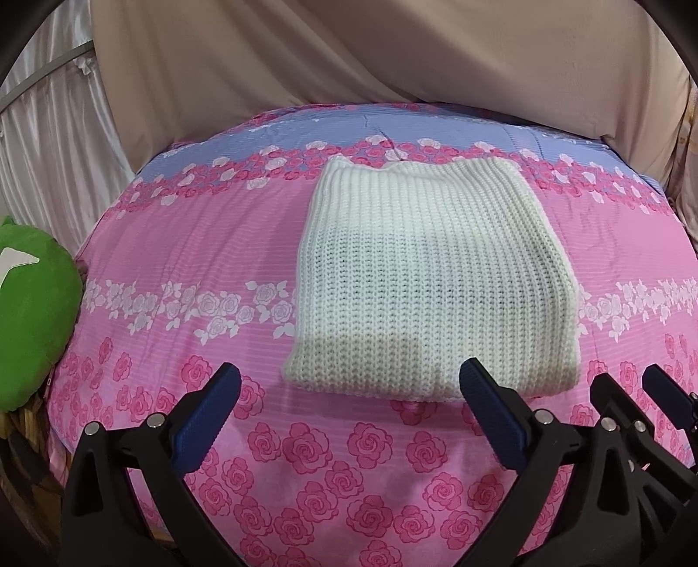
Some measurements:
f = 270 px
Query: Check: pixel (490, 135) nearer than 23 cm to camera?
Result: No.
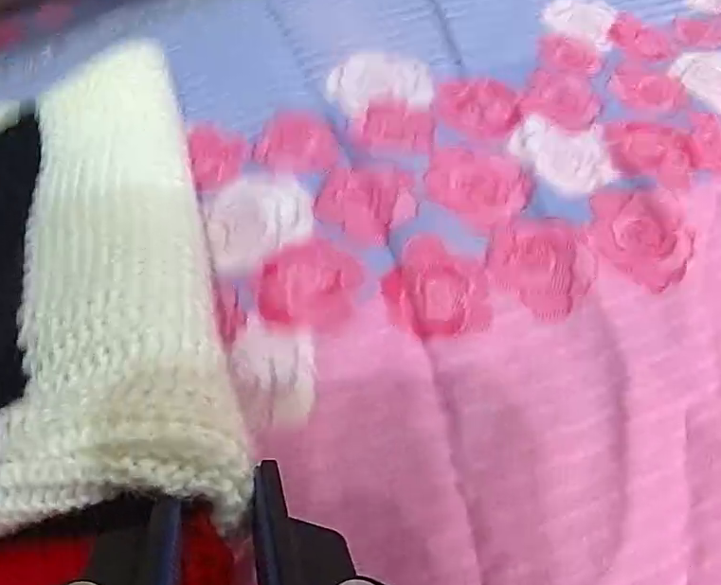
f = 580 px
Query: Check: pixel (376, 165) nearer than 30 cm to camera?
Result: Yes.
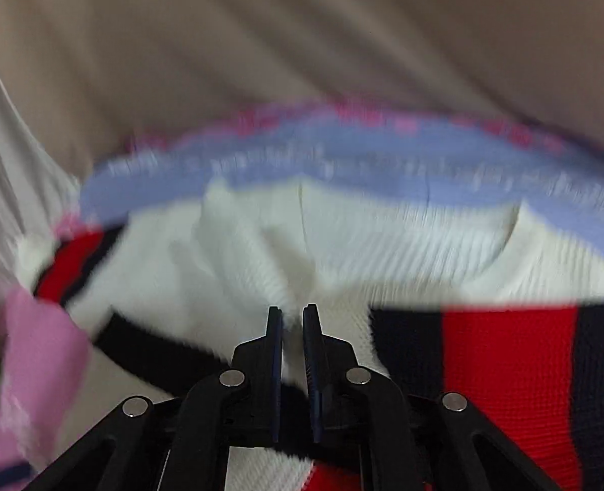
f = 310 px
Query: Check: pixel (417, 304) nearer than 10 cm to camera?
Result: No.
